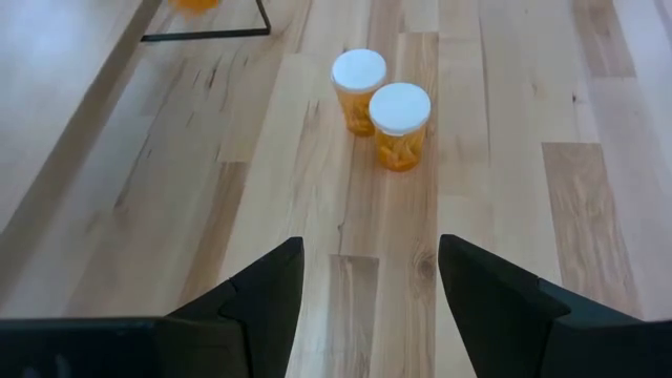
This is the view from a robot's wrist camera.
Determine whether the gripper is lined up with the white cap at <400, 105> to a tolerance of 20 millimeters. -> no
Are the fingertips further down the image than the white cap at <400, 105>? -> yes
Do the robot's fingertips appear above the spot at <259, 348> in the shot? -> yes
